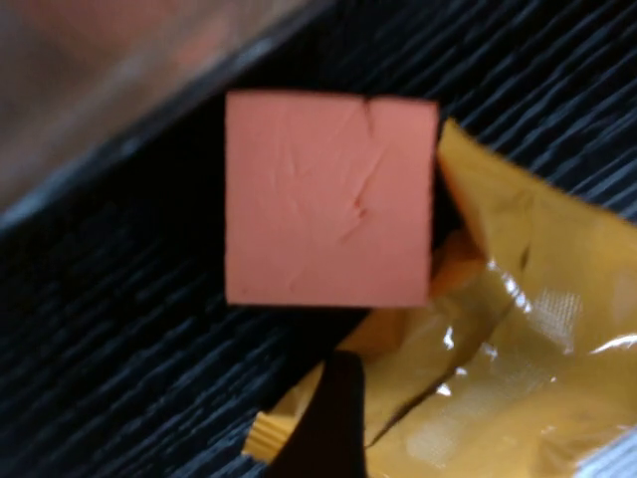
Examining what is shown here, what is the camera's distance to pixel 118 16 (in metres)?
0.137

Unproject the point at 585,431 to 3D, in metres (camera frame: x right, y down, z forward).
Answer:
(0.058, 0.039, 0.129)

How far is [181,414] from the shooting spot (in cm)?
14.7

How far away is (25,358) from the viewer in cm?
14.3

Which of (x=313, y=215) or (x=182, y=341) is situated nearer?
(x=313, y=215)

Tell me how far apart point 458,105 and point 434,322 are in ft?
0.177

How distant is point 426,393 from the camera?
5.05 inches

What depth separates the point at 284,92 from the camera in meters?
0.141

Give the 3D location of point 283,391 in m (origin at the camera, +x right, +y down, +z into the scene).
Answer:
(-0.008, 0.035, 0.146)

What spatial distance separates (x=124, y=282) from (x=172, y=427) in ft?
0.122

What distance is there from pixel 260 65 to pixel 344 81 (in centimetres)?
2.0

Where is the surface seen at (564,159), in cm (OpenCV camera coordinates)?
(6.1, -2.1, 14.8)

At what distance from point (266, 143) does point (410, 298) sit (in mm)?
40

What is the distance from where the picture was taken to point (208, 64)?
13.9 cm

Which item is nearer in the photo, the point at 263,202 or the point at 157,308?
the point at 263,202

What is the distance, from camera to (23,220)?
141 mm

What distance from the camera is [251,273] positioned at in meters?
0.112

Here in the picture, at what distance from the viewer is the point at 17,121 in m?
0.137

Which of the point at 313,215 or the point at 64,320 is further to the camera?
the point at 64,320

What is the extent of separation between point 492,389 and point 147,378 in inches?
3.13
